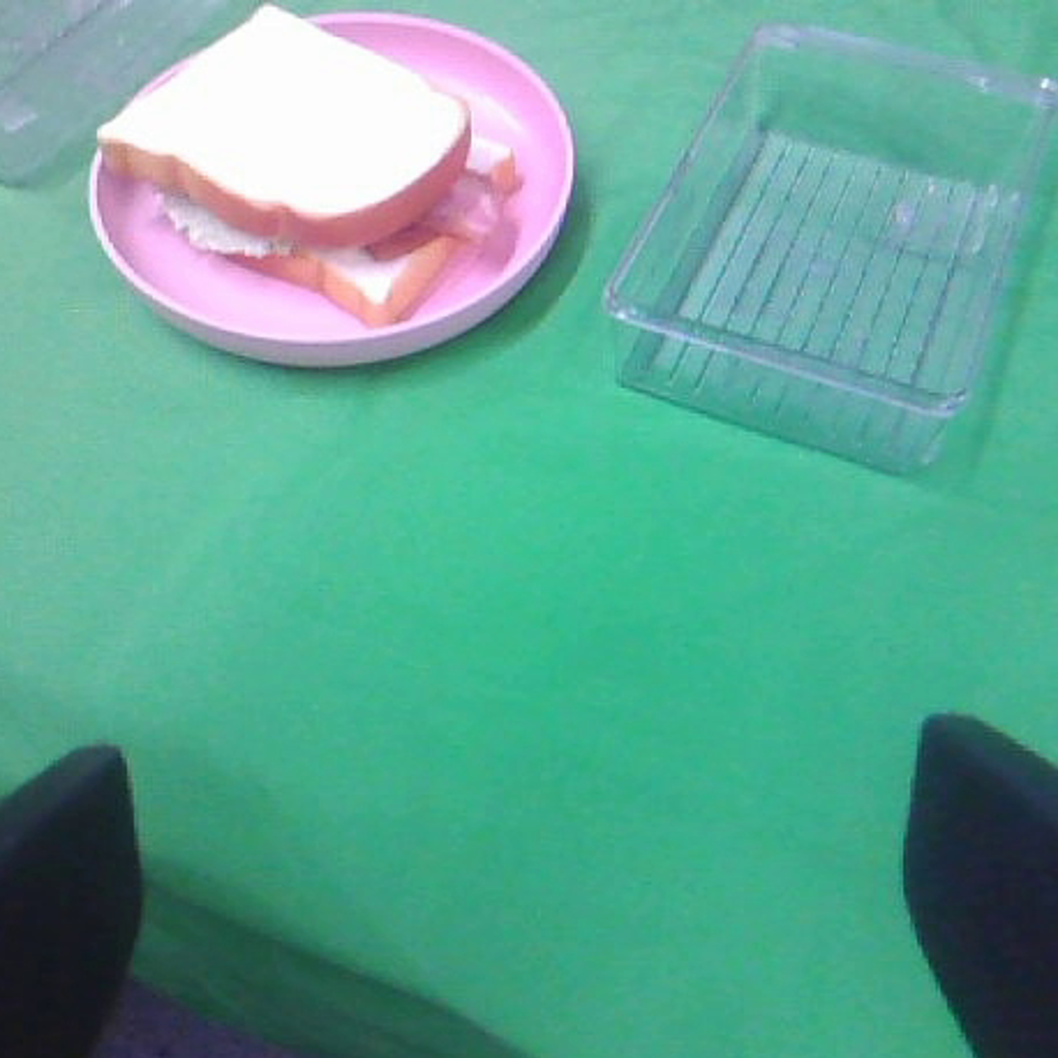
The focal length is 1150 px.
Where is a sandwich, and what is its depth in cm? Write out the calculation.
Pixel: (306, 160)
Edge pixels: (154, 88), (480, 241)
Size in pixels = √((480 − 154)² + (241 − 88)²) = 360 px
Real size ≈ 15.1 cm
Depth = focal length × real size ÷ size in pixels = 1150 × 15.1 ÷ 360 = 48.2 cm
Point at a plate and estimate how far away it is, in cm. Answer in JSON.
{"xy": [250, 313], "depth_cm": 47.8}
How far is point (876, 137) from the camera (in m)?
0.53
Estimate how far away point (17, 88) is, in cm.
57.0
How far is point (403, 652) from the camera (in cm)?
39.3
